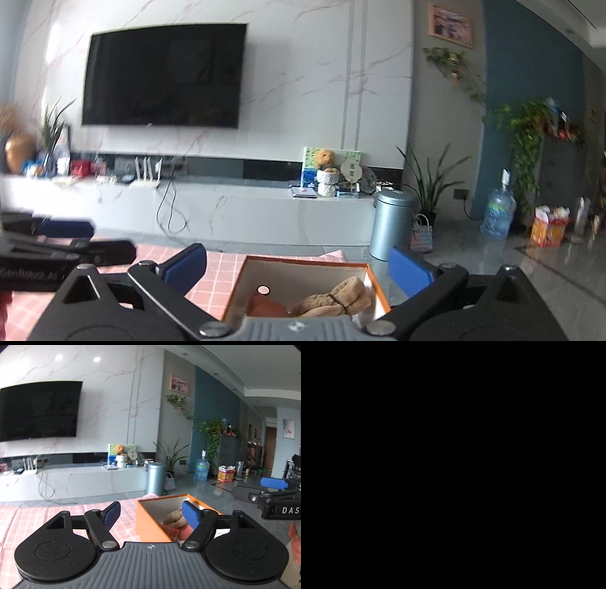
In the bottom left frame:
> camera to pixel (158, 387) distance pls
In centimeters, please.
About 188.9 cm.
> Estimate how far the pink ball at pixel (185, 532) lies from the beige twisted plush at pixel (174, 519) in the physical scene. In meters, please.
About 0.057 m.
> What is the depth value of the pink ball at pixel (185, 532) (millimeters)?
About 384 mm.
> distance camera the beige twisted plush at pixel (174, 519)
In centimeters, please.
About 40.9 cm.
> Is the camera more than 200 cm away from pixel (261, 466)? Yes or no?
Yes.
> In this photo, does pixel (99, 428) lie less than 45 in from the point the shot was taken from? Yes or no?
No.
